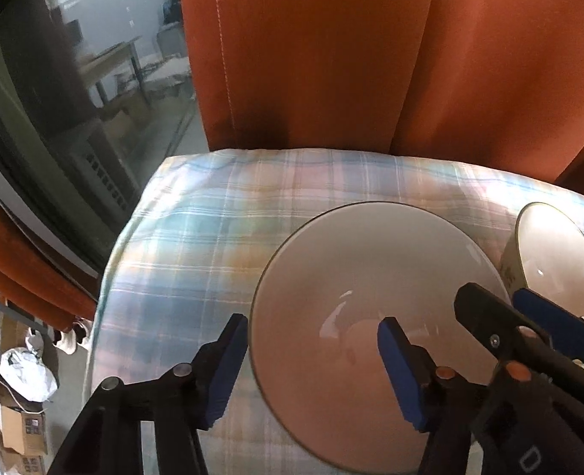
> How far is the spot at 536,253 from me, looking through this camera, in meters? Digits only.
0.14
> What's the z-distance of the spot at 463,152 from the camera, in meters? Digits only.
0.25
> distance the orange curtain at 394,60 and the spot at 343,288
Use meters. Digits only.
0.18
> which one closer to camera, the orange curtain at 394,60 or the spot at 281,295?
spot at 281,295
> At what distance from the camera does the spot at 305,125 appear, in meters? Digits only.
0.24
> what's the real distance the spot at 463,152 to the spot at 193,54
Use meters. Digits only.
0.31
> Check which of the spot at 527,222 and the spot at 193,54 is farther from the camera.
spot at 193,54
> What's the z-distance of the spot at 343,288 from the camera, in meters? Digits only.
0.12
